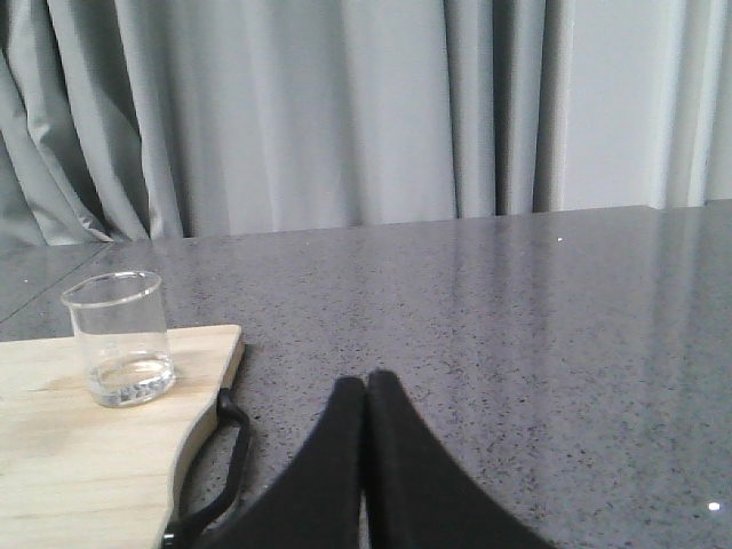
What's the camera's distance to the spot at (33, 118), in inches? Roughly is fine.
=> roughly 25 in
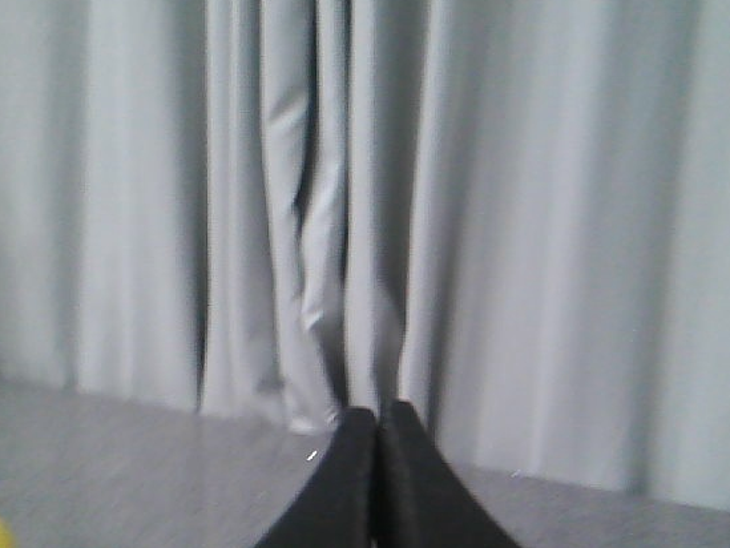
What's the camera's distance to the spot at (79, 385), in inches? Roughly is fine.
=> roughly 35 in
